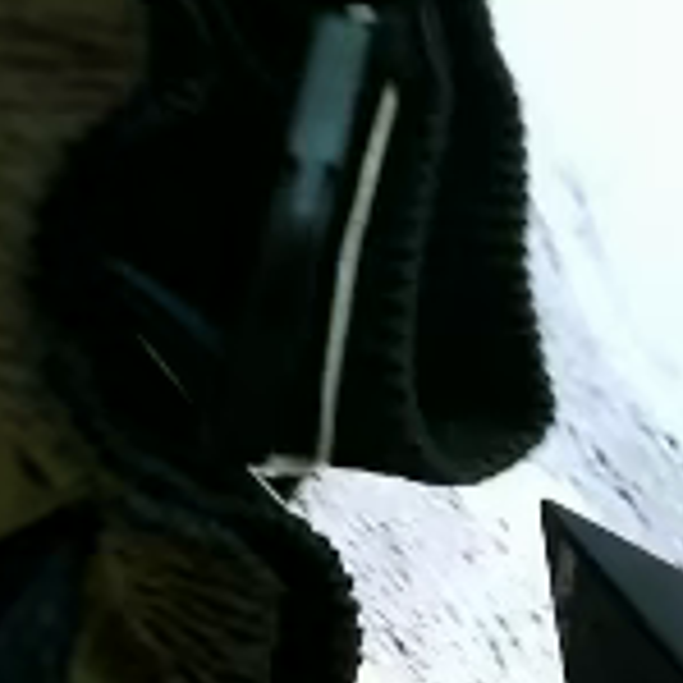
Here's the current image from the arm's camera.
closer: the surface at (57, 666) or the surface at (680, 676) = surface at (680, 676)
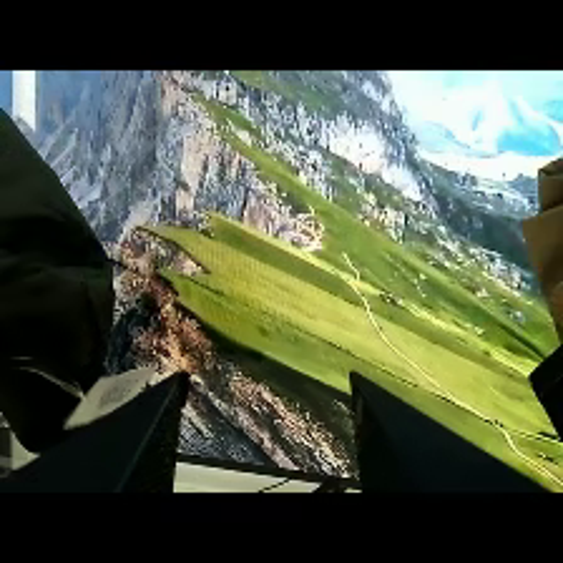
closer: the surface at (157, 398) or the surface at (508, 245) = surface at (157, 398)
